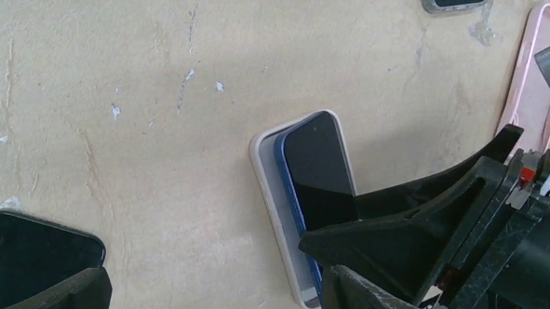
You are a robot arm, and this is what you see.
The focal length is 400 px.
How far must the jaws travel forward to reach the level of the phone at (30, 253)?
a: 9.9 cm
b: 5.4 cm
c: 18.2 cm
b: 5.4 cm
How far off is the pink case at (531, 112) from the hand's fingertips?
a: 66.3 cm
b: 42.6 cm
b: 42.6 cm
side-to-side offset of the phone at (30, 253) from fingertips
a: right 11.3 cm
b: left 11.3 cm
b: left 11.3 cm
